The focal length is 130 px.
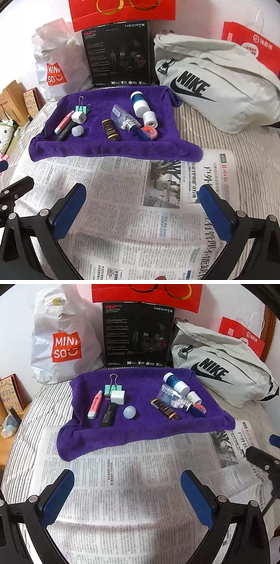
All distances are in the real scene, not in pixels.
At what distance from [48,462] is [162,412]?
258 mm

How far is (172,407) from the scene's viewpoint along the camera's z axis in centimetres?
31.0

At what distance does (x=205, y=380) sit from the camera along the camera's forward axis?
382 millimetres

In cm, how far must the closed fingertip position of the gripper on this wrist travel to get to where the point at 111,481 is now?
8.9

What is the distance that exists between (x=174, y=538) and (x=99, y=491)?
0.14 meters

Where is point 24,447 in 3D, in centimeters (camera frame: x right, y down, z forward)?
(-25.6, 4.7, 21.0)

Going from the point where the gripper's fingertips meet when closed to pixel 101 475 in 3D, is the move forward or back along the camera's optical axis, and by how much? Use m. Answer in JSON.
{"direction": "forward", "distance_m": 0.072}

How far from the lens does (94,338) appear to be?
1.014ft

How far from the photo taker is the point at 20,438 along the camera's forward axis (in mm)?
221

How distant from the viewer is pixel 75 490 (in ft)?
0.57

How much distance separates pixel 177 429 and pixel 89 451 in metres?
0.17

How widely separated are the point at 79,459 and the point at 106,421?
0.09 m

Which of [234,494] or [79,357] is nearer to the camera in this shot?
[234,494]

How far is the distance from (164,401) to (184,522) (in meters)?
0.26

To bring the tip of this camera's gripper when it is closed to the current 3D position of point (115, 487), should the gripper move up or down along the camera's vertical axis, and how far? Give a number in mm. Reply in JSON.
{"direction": "down", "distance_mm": 55}

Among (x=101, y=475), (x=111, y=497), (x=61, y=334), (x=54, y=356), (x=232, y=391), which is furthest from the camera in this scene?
(x=232, y=391)

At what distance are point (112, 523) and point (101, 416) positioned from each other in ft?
0.68

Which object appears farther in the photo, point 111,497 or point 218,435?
point 218,435

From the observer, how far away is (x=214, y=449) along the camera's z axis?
9.83 inches

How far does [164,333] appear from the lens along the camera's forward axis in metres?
0.34

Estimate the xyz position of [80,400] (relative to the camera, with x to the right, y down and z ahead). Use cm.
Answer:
(-13.0, -5.3, 26.9)

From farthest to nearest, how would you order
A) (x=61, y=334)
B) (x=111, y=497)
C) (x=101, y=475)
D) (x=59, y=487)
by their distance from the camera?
(x=61, y=334) > (x=101, y=475) > (x=111, y=497) > (x=59, y=487)

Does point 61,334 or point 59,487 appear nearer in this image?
point 59,487

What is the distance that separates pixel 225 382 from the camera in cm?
33.4

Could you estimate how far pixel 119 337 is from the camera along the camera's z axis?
34.2 cm

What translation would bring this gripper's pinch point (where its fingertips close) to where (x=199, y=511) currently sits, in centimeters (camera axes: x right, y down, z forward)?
(5.5, 1.5, -5.7)

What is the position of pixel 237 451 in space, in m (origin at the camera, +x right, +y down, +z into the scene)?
(0.237, 0.059, 0.251)
